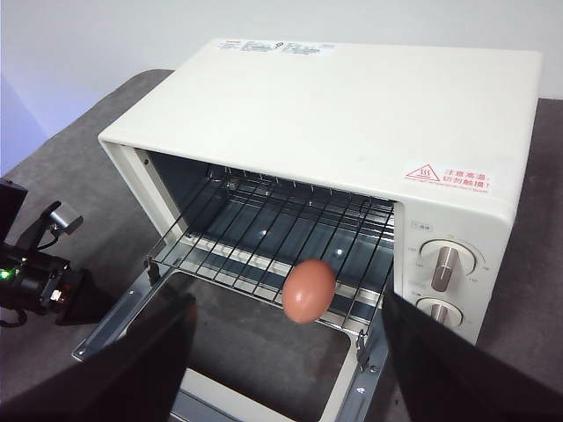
(1) Can you tell me which is farther away, the spot at pixel (x=234, y=226) or the spot at pixel (x=181, y=89)?
Solution: My answer is the spot at pixel (x=234, y=226).
(2) Check whether the spot at pixel (x=40, y=101) lies at a greater depth than the spot at pixel (x=425, y=210). Answer yes or no.
Solution: Yes.
(3) Distance between the spot at pixel (x=234, y=226) and the spot at pixel (x=425, y=210) please
[centimetres]
Solution: It's about 31.9 centimeters.
(4) Now find how far the spot at pixel (x=181, y=89) is from the spot at pixel (x=249, y=267). [centimetres]
Solution: It's about 20.7 centimeters.
(5) Measure the straight-line distance from the spot at pixel (x=164, y=238) to the spot at pixel (x=18, y=47). [centimetres]
Solution: 101.3 centimeters
(6) I need to know if the spot at pixel (x=18, y=47) is closer than 53 centimeters to the camera. Answer yes or no.
Solution: No.
(7) What depth would a depth sensor at the camera report for the spot at pixel (x=164, y=238)? [centimetres]
Solution: Close to 50.4 centimeters.
(8) Looking at this photo, what's the depth of the spot at pixel (x=249, y=267)? [centimetres]
Solution: I'd say 44.9 centimeters.
